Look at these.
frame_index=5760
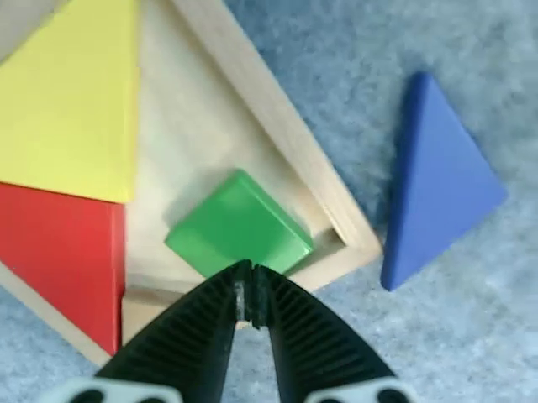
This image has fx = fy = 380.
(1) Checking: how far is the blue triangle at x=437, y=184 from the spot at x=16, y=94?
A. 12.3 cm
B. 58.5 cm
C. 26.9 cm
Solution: A
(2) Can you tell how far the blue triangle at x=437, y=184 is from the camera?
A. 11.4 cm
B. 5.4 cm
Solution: A
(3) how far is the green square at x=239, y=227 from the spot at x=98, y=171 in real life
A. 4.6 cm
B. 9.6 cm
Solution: A
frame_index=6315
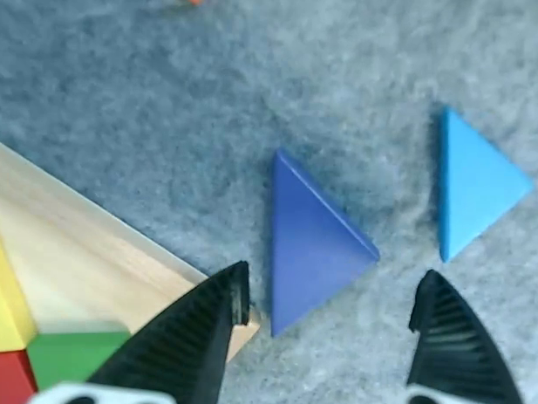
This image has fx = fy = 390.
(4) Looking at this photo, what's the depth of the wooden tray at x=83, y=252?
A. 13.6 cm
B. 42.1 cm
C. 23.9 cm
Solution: A
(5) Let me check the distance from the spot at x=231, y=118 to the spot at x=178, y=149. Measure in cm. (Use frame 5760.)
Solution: 2.0 cm
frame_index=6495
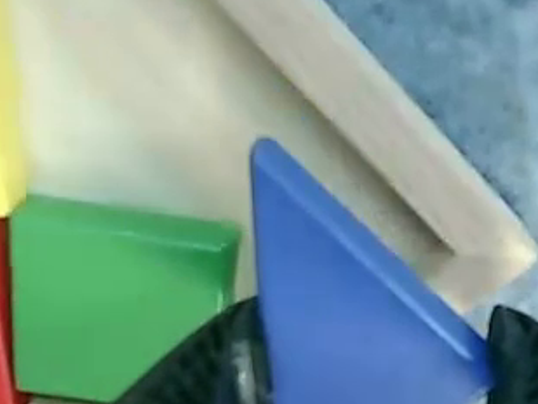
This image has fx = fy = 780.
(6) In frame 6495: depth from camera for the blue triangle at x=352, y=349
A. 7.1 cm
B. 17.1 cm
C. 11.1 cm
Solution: C
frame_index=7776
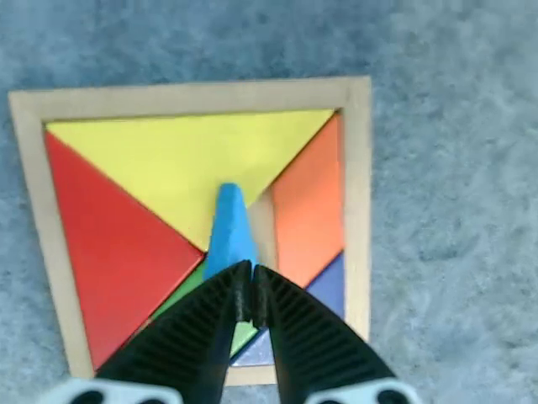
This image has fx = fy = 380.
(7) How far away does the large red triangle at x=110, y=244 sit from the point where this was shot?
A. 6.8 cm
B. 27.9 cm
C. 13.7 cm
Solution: C
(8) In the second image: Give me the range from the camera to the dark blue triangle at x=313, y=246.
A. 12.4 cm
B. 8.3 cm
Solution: A
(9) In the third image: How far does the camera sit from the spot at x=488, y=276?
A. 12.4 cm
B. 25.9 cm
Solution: A
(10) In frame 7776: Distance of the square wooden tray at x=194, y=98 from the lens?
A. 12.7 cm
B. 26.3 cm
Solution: A
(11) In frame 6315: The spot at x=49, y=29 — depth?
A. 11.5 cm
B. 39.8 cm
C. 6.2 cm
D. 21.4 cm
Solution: A
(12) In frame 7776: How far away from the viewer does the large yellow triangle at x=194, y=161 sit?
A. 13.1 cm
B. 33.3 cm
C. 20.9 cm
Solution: A
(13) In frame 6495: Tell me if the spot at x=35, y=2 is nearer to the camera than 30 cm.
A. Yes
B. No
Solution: A
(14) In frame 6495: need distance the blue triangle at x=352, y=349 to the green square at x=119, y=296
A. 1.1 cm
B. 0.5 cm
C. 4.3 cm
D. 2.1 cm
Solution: C
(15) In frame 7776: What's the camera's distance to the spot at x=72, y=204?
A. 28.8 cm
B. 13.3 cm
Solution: B
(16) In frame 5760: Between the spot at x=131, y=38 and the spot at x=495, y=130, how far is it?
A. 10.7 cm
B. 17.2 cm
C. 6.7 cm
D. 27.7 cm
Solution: A
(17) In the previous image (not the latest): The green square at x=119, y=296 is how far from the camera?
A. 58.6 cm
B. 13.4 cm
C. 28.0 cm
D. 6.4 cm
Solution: B
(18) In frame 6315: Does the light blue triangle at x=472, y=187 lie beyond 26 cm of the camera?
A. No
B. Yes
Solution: A
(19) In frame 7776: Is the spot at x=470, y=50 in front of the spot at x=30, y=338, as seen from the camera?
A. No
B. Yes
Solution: B
